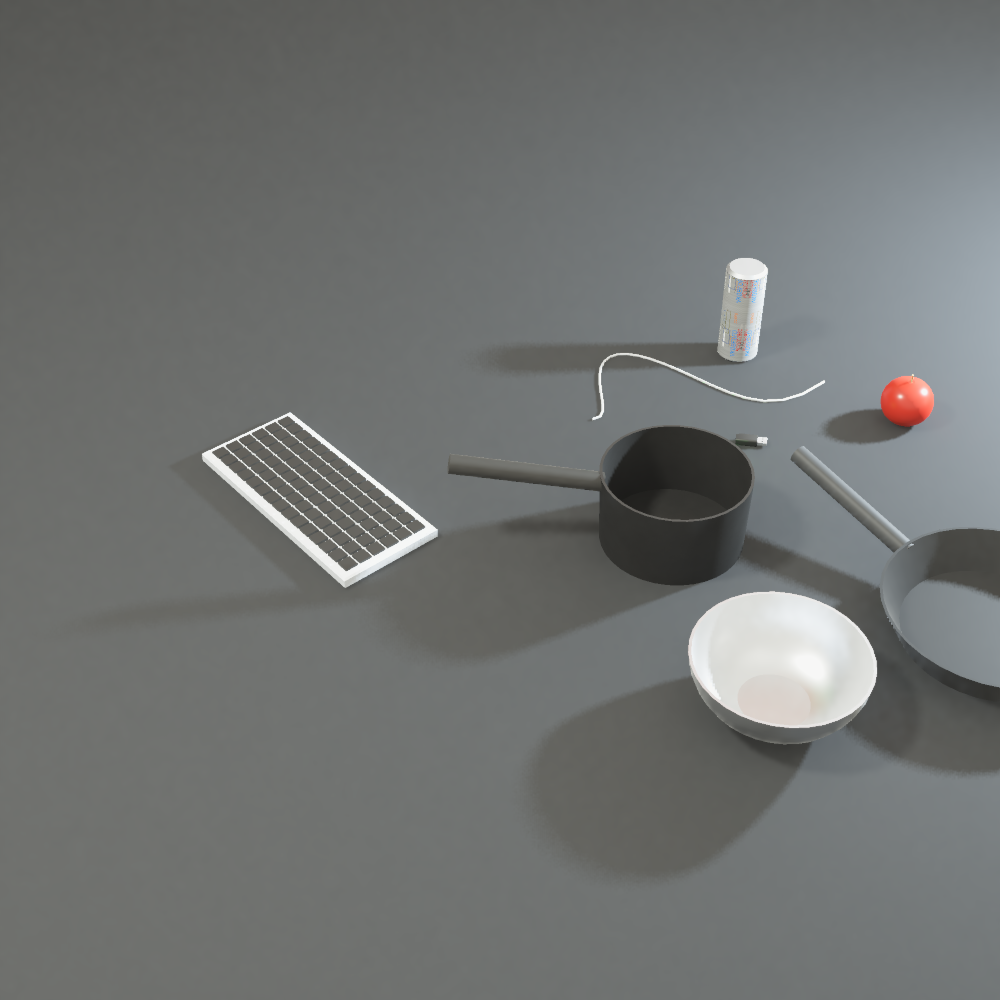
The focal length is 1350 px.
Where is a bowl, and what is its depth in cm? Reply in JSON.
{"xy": [781, 666], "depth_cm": 138.2}
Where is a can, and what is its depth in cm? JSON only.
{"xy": [742, 309], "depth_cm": 175.5}
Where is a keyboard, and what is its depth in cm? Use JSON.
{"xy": [319, 498], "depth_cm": 158.1}
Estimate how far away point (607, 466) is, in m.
1.527
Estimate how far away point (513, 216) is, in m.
2.133
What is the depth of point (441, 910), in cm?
117.6
